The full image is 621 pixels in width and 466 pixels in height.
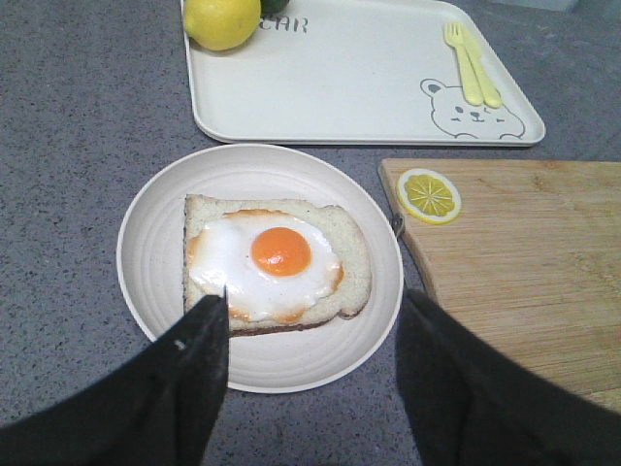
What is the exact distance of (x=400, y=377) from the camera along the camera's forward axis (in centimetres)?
11.3

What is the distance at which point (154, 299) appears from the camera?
1.012 feet

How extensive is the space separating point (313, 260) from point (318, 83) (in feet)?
0.764

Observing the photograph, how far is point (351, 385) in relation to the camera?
0.315 metres

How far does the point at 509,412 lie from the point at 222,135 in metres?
0.367

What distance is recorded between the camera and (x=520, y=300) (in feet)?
1.215

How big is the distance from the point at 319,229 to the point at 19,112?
259mm

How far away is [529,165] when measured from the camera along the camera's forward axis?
47.4 centimetres

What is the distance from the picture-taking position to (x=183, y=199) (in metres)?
0.361

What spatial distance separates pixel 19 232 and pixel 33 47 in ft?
0.671

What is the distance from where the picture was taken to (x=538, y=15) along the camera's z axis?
2.401 feet

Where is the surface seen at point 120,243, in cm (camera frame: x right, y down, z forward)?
(-12.2, 2.0, 30.6)

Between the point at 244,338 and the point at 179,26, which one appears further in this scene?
the point at 179,26

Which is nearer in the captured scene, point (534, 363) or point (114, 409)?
point (114, 409)

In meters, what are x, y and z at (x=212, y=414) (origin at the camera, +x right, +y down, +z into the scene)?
(-0.021, 0.043, 0.101)

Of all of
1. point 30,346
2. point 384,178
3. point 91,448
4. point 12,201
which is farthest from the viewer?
point 384,178

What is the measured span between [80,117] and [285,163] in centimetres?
17.4

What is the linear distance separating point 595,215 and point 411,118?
19.6cm

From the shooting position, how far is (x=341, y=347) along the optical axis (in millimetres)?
323

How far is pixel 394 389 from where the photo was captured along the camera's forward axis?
31.9cm

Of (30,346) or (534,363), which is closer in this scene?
(30,346)

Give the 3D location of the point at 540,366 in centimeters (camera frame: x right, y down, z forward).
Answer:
(16.3, 11.0, 34.0)

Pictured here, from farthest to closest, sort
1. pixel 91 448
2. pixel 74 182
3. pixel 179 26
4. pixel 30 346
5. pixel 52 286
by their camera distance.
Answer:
pixel 179 26 → pixel 74 182 → pixel 52 286 → pixel 30 346 → pixel 91 448
